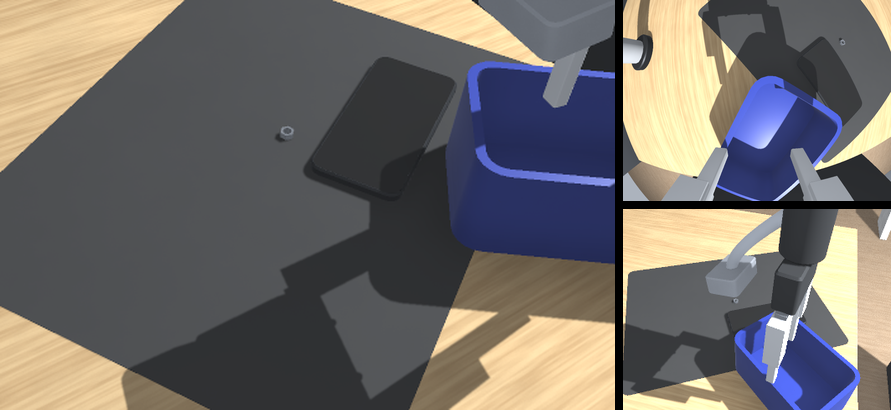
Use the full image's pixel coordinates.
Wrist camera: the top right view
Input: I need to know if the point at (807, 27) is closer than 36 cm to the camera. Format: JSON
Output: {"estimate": true}
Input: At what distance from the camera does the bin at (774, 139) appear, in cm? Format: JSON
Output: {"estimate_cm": 19.4}
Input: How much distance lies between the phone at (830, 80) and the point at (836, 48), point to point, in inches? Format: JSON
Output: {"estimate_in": 2.4}
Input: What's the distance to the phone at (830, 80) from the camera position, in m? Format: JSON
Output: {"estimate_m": 0.164}
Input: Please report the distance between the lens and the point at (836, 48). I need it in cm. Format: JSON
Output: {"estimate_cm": 16.1}
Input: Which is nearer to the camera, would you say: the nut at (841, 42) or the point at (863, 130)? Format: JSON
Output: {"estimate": "nut at (841, 42)"}
